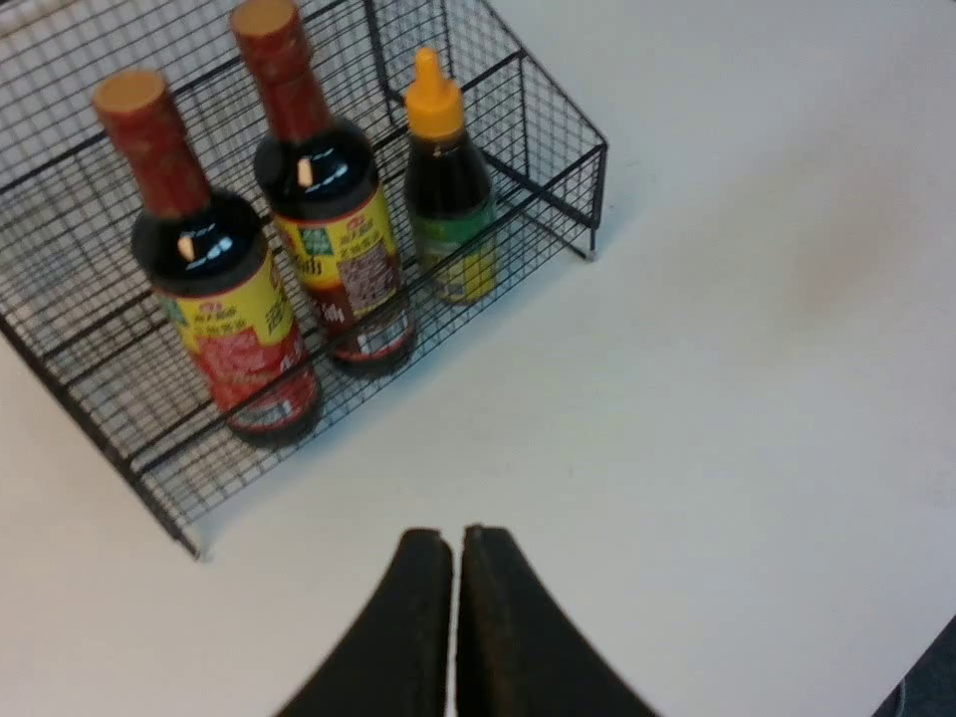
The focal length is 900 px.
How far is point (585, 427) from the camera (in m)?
0.60
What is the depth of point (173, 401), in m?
0.63
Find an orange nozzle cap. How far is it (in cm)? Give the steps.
Location: (434, 98)
Edge pixels: (425, 47), (440, 138)
Apparent size = √((440 − 425)² + (138 − 47)²) = 92 px
Physical size ≈ 4.8 cm
Depth = focal length × physical size ÷ apparent size = 900 × 4.8 ÷ 92 = 47.0 cm
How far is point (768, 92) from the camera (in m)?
0.79
